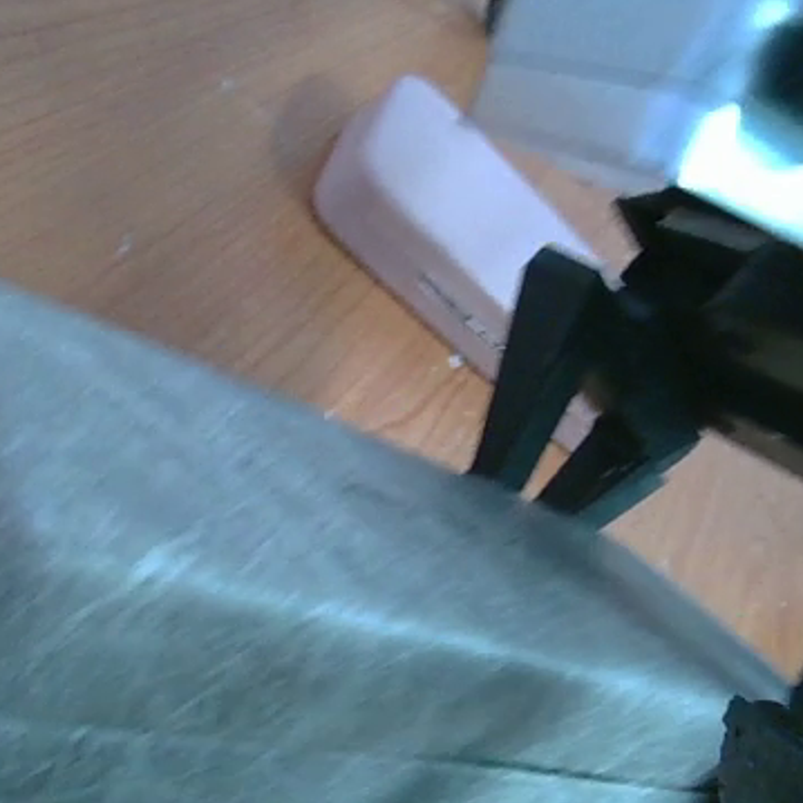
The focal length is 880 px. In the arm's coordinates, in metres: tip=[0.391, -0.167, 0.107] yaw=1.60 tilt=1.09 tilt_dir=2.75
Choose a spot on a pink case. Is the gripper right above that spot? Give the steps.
Pink case: pixel (419, 193)
Where the gripper would land: (311, 761)
Gap right in the picture ≈ 0.096 m
Gap up in the picture ≈ 0.194 m
Picture right, in the arm's axes = (cos(yaw), sin(yaw)) = (cos(1.60), sin(1.60)) = (-0.029, 1.000)
Picture up, in the arm's axes = (-sin(yaw), cos(yaw)) = (-1.000, -0.029)
Move = gap right * picture right + gap up * picture up = 0.096 * (-0.029, 1.000) + 0.194 * (-1.000, -0.029) = (-0.197, 0.090) m
New position = tip + move = (0.391, -0.167) + (-0.197, 0.090) = (0.194, -0.077) m
Length of the move = sqrt((-0.197)^2 + 0.090^2) = 0.217 m
Lined up (within 0.02 m)? 0.217 >= 0.02, so no
